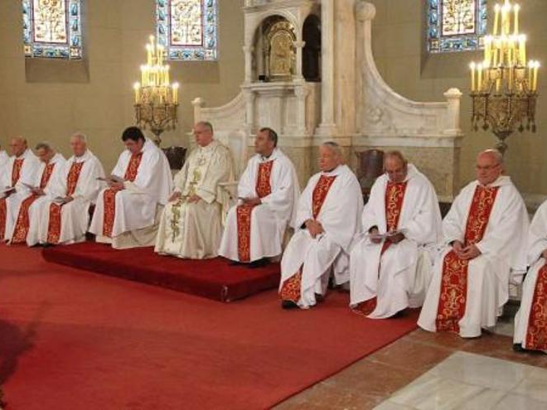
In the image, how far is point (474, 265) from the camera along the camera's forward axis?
575cm

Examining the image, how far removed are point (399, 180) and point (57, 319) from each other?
3266mm

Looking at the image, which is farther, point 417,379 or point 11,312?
point 11,312

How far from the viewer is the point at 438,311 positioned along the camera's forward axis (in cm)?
586

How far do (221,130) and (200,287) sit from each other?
16.2ft

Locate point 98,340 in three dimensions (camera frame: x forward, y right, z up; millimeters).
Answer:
(5582, -1357, -1046)

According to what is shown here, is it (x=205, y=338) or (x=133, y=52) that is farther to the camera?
(x=133, y=52)

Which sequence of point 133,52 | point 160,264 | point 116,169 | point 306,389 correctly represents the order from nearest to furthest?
point 306,389 → point 160,264 → point 116,169 → point 133,52

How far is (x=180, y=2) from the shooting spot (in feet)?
47.0

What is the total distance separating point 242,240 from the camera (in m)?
7.58

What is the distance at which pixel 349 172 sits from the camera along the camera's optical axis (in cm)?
715

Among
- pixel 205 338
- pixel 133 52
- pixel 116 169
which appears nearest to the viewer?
pixel 205 338

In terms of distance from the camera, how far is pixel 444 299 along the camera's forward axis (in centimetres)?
585

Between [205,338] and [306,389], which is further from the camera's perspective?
[205,338]

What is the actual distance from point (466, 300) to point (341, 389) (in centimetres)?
162

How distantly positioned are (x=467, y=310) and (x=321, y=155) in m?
2.27

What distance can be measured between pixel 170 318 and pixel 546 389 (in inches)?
120

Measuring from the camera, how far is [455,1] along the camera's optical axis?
12.2 meters

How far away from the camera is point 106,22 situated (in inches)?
542

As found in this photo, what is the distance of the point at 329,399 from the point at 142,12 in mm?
11111

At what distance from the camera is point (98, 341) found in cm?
554

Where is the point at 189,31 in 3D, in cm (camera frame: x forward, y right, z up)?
(1451, -169, 347)

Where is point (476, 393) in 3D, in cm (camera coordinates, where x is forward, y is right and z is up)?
(453, 125, -116)
